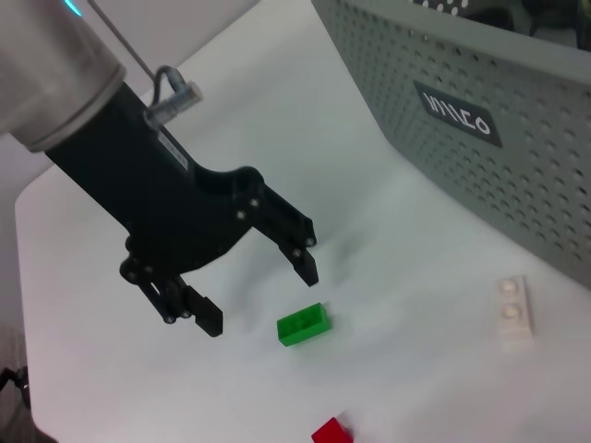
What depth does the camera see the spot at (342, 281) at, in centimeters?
Around 37.1 centimeters
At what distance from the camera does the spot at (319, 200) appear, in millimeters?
Around 435 millimeters
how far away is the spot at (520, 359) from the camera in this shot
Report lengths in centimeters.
Around 28.3 centimeters
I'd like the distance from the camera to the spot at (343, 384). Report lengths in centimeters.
Around 32.3 centimeters
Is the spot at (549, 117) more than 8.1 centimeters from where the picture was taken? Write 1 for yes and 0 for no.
1
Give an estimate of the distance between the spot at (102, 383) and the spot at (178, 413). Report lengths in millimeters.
Around 88 millimeters
